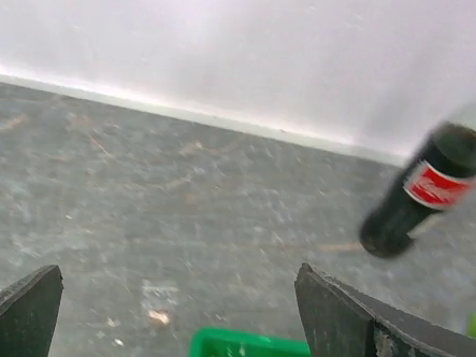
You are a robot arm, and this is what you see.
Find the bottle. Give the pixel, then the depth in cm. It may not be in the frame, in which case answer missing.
(427, 186), 41.0 cm
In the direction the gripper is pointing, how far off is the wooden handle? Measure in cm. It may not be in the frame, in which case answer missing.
missing
